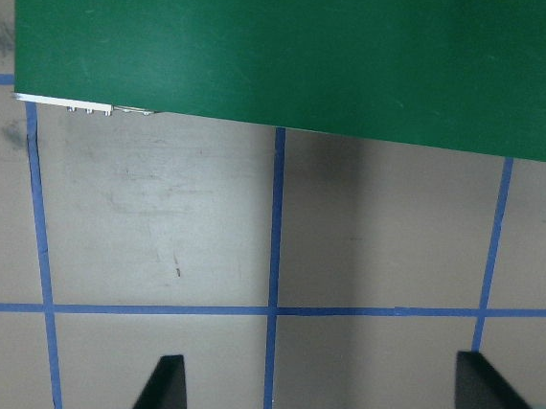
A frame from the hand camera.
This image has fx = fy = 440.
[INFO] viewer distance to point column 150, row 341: 504 millimeters
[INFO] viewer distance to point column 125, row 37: 348 millimeters
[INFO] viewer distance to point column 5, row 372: 507 millimeters
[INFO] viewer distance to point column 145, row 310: 494 millimeters
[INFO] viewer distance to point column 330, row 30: 355 millimeters
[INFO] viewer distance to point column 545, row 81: 375 millimeters
